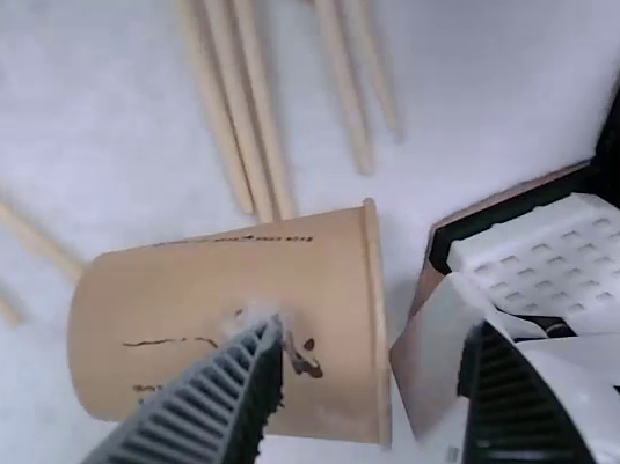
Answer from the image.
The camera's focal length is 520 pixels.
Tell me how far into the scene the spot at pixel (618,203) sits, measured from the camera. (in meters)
~0.168 meters
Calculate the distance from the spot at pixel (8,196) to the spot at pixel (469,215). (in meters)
~0.157 meters
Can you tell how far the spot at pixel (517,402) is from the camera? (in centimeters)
~9.6 centimeters
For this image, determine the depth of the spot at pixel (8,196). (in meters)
~0.178 meters
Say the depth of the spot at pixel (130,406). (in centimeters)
~14.4 centimeters
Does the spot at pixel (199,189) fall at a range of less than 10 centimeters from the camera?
nope
